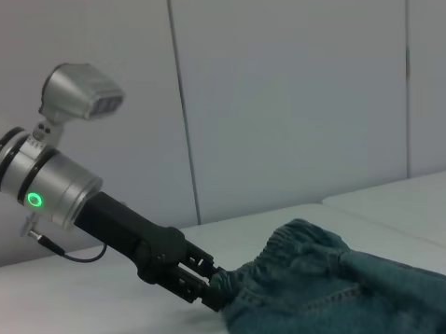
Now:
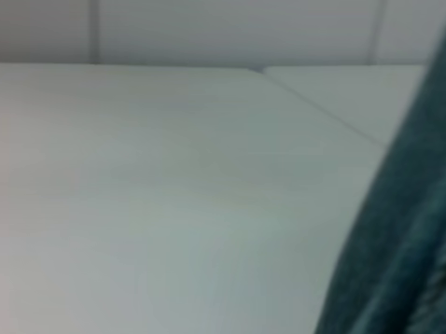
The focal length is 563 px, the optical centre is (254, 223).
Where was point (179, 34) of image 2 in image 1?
[250, 189]
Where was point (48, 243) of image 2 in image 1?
out of view
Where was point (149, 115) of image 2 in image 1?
[239, 248]
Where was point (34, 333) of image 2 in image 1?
out of view
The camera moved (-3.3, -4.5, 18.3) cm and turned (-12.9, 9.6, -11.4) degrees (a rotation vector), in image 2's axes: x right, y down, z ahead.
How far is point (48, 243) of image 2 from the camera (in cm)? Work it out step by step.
Same point in image 1: out of view, so can't triangulate
Depth by eye ≈ 30.6 cm
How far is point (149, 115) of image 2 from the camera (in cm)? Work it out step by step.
Same point in image 1: (239, 248)
Lens distortion: small
With the camera's turn undone = (239, 248) rotated by (12.9, -9.6, 11.4) degrees = (151, 107)
Disparity in y = 107 − 115 = -8 px, too small to triangulate
Depth by eye ≈ 50.6 cm
